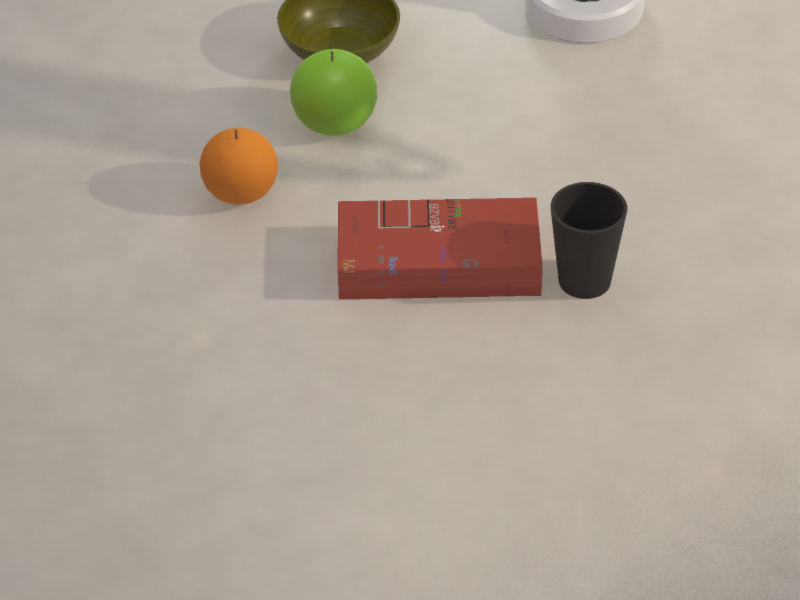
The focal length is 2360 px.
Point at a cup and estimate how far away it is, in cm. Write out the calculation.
Position in the image: (587, 236)
Endpoints: (588, 182), (588, 298)
Size in the image = 298 − 182 = 116 px
Real size ≈ 10.2 cm
Depth = focal length × real size / size in the image = 2360 × 10.2 / 116 = 207.5 cm
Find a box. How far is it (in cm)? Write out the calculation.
Position in the image: (439, 248)
Endpoints: (338, 250), (540, 246)
Size in the image = √((540 − 338)² + (250 − 246)²) = 202 px
Real size ≈ 17.7 cm
Depth = focal length × real size / size in the image = 2360 × 17.7 / 202 = 206.8 cm
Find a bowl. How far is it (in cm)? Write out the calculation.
Position in the image: (339, 26)
Endpoints: (280, 31), (396, 31)
Size in the image = 396 − 280 = 116 px
Real size ≈ 11.7 cm
Depth = focal length × real size / size in the image = 2360 × 11.7 / 116 = 238.0 cm
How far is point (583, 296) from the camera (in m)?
2.071
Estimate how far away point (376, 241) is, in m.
2.077
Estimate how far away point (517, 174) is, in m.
2.196
